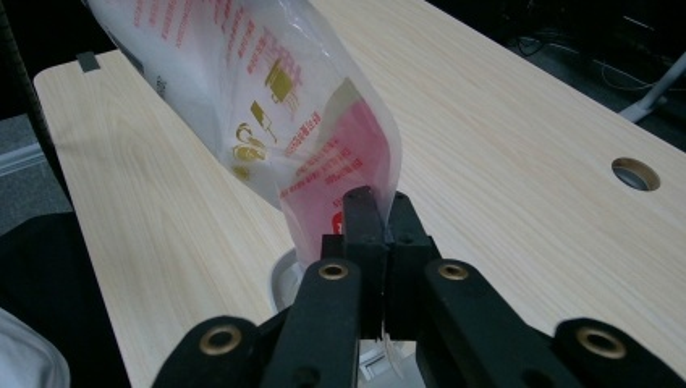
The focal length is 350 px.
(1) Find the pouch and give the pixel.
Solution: (267, 105)
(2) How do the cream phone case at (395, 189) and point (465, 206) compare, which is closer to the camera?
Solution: not in the image
